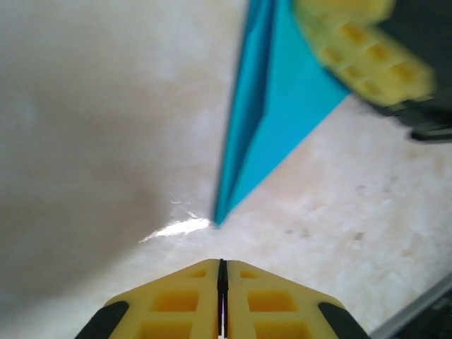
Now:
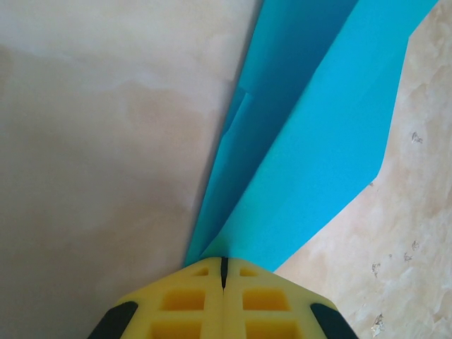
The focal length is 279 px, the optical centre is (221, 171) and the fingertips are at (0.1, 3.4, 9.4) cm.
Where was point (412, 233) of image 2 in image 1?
[393, 169]
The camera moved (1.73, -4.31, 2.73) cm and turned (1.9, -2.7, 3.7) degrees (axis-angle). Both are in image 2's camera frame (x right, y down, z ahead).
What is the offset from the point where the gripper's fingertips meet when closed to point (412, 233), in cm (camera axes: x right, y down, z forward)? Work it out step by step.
In image 1: (393, 169)
Lens distortion: small
Without the rotation = (393, 169) rotated by (-1.9, 2.7, -3.7) degrees = (411, 166)
Shift in y = 166 - 233 = -67 px
Pixels from centre = 166 - 171 = -5 px
Depth = (focal length * move down - pixels from centre * move ahead) / shift = (279 * (-4.31) - (-5) * 2.73) / (-67) = (-1202.49 - (-13.65)) / (-67) = -1188.84 / (-67) = 17.7 cm
Right of the camera: about 12.3 cm
Down from the camera: about 4.0 cm
From the fingertips = (right, down, depth) - fingertips = (12.3, 4.0, 17.7) - (0.1, 3.4, 9.4) = (12.2, 0.6, 8.3) cm
Between the fingers? no
